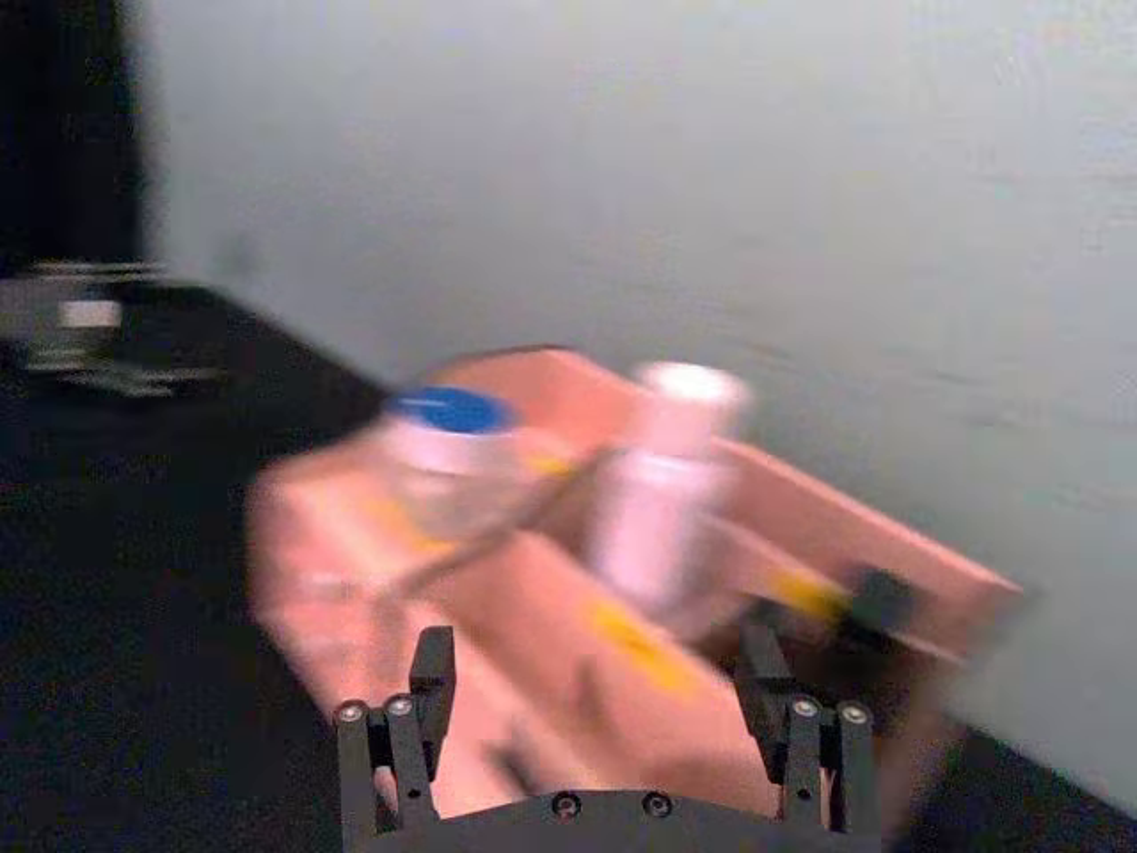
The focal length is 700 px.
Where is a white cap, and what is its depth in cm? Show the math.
Pixel: (693, 404)
Edge pixels: (684, 458), (696, 364)
Apparent size = √((696 − 684)² + (458 − 364)²) = 95 px
Real size ≈ 3.7 cm
Distance from the camera = focal length × real size ÷ apparent size = 700 × 3.7 ÷ 95 = 27.3 cm
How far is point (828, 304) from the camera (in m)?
0.394
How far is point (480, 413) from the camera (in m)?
0.313
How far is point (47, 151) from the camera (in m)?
0.818
